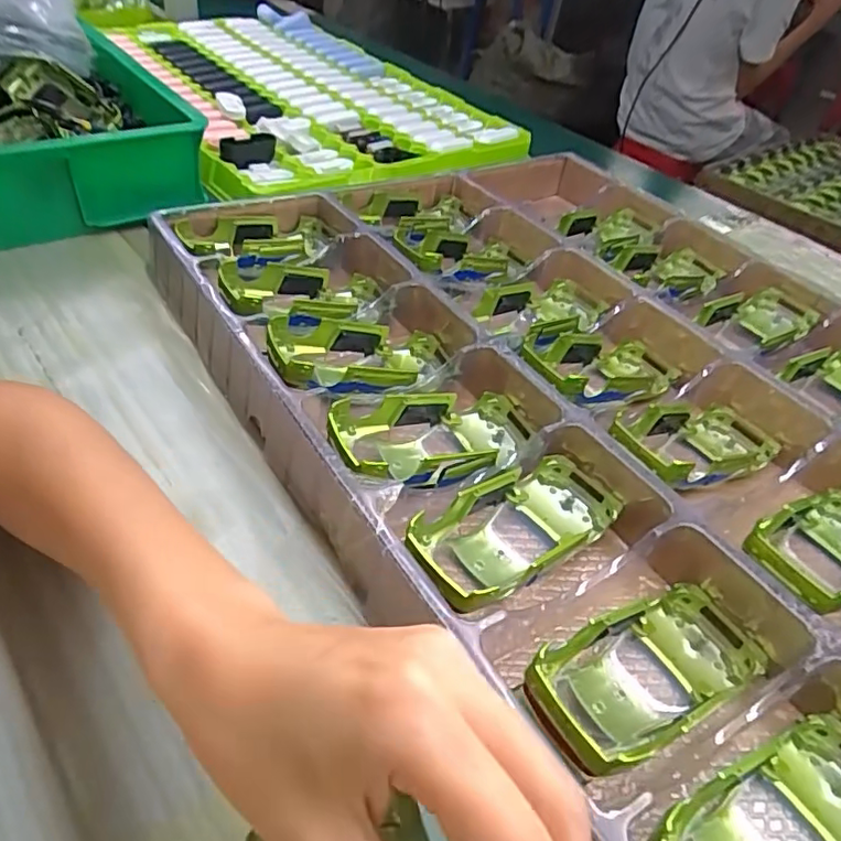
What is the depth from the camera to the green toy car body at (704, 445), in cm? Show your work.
Edge pixels: (608, 429), (779, 452)
Actual size across the view ~ 10.9 cm
Apparent size = sqrt((779 - 608)**2 + (452 - 429)**2) = 173 px
Focal length ~ 620 px
Distance from the camera = focal length * actual size / apparent size = 620 * 10.9 / 173 = 39.1 cm
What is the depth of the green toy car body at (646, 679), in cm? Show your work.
Edge pixels: (550, 734), (725, 612)
Actual size across the view ~ 9.7 cm
Apparent size = sqrt((725 - 550)**2 + (734 - 612)**2) = 213 px
Distance from the camera = focal length * actual size / apparent size = 620 * 9.7 / 213 = 28.2 cm
